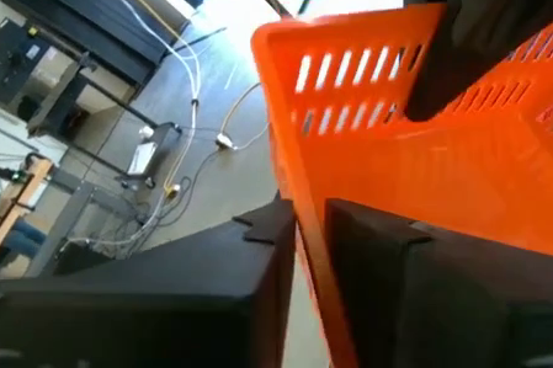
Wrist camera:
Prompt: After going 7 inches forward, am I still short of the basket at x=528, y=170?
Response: no

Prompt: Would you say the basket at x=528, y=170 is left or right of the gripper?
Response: I'd say right.

